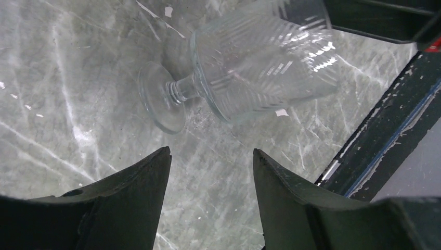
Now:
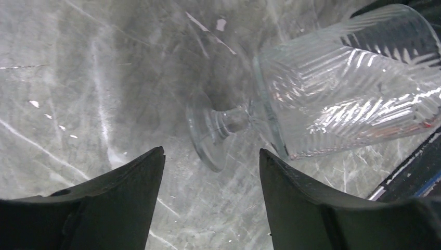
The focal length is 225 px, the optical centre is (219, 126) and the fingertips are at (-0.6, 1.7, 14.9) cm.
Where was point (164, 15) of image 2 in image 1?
[116, 3]
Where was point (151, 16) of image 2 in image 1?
[105, 4]
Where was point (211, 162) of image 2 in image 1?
[172, 137]
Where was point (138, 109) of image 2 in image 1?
[100, 88]
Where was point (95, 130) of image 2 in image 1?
[60, 109]
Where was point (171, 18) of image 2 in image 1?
[123, 6]
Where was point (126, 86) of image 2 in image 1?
[87, 67]
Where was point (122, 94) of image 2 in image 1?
[84, 74]
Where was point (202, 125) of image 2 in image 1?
[160, 103]
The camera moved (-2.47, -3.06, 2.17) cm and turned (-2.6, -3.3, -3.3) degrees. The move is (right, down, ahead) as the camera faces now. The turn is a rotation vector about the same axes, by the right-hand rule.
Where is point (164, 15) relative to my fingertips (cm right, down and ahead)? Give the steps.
Same point in image 1: (116, 3)
Lens distortion: small
Corrected for the turn = (116, 3) rotated by (2.6, 3.3, 3.3) degrees = (136, -13)
Shift in x = 136 - 164 = -28 px
Pixels from centre = 136 - 219 = -83 px
Depth = (focal length × move right - pixels from centre × move ahead) / shift = (225 × (-2.47) - (-83) × 2.17) / (-28) = (-555.75 - (-180.11)) / (-28) = -375.64 / (-28) = 13.4 cm
Right of the camera ≈ -3.4 cm
Down from the camera ≈ -6.7 cm
From the fingertips = (right, down, depth) - fingertips = (-3.4, -6.7, 13.4) - (-0.6, 1.7, 14.9) = (-2.8, -8.4, -1.5) cm
If I closed now, would that point be between the fingertips? no
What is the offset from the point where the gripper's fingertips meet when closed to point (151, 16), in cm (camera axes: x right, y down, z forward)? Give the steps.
Same point in image 1: (105, 4)
Lens distortion: small
Corrected for the turn = (105, 4) rotated by (2.6, 3.3, 3.3) degrees = (125, -12)
Shift in y = -12 - 16 = -28 px
Pixels from centre = -12 - 126 = -138 px
Depth = (focal length × move down - pixels from centre × move ahead) / shift = (225 × (-3.06) - (-138) × 2.17) / (-28) = (-688.5 - (-299.46)) / (-28) = -389.04 / (-28) = 13.9 cm
Right of the camera = (x - centre x) × depth / focal length = (151 - 219) × 13.9 / 225 = -4.2 cm
Down from the camera = (y - centre y) × depth / focal length = (16 - 126) × 13.9 / 225 = -6.8 cm
From the fingertips = (right, down, depth) - fingertips = (-4.2, -6.8, 13.9) - (-0.6, 1.7, 14.9) = (-3.6, -8.5, -1.0) cm
If I closed now, would that point be between the fingertips? no
